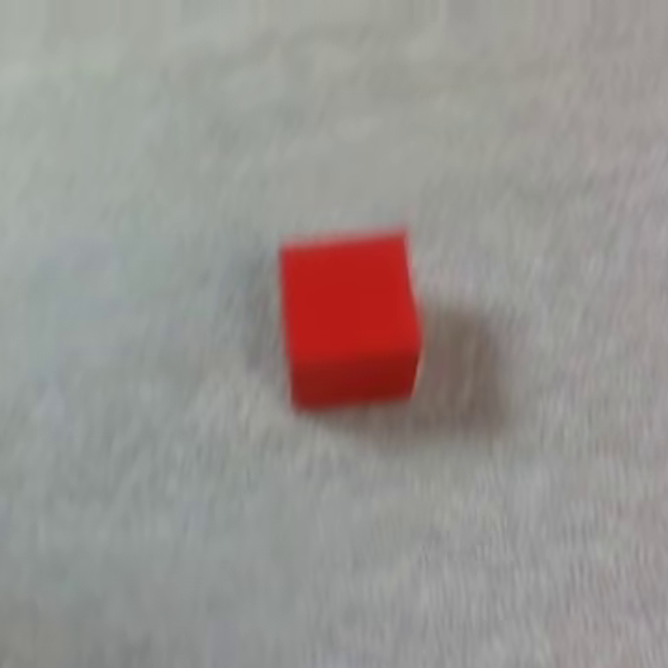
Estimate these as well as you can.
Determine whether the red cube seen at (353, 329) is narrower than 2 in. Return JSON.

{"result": true}

